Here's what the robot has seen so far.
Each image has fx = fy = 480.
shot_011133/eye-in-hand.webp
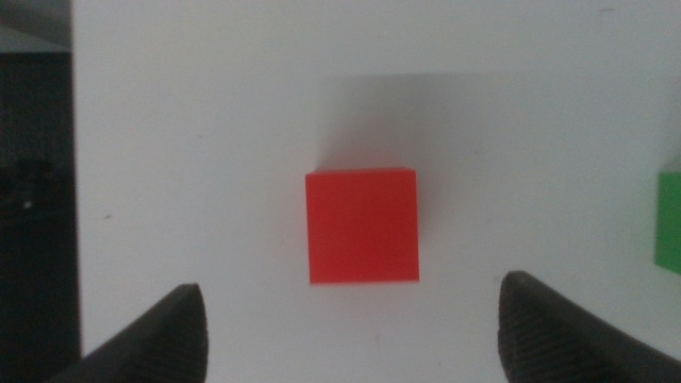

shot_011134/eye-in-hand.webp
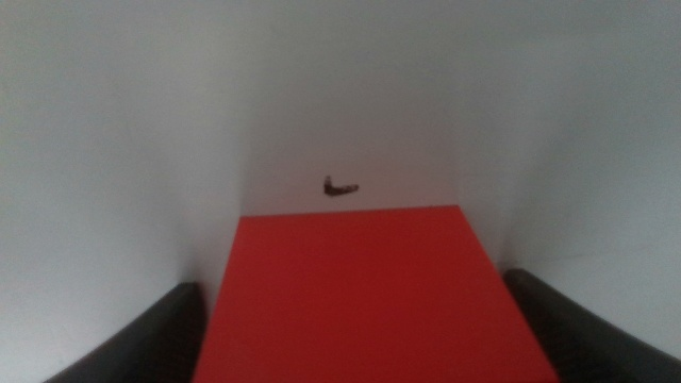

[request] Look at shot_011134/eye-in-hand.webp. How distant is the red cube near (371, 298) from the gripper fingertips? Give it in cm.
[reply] 3.9
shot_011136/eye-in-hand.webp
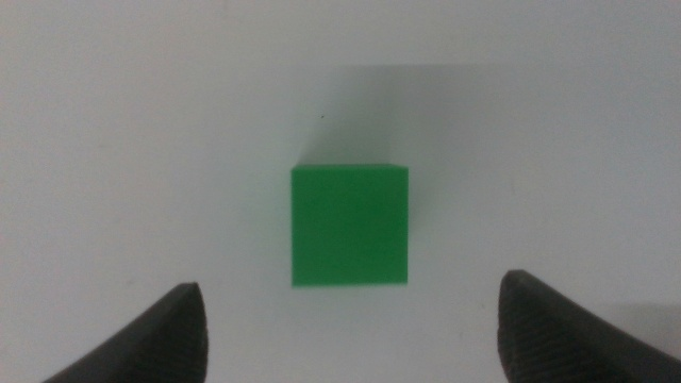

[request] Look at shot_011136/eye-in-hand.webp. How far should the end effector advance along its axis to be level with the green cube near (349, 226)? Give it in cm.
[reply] 7.4
